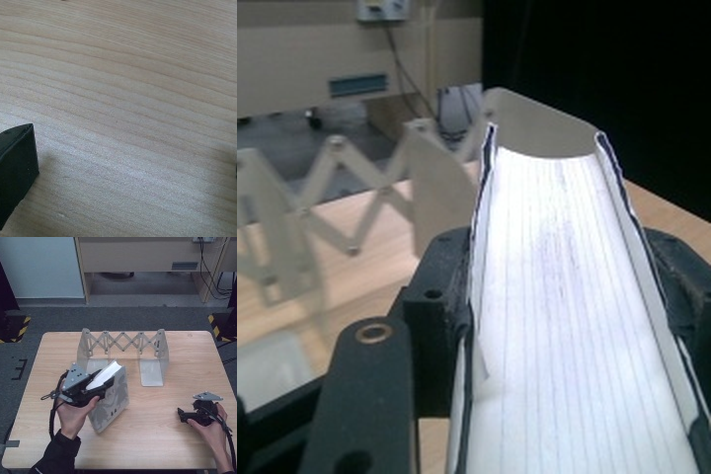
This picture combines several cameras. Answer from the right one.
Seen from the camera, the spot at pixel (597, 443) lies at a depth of 2.6 inches.
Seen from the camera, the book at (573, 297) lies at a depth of 3.4 inches.
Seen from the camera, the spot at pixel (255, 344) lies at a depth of 13.8 inches.
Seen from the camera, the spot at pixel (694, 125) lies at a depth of 45.2 inches.
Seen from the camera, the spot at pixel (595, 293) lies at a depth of 3.5 inches.
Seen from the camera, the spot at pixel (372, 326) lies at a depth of 2.8 inches.
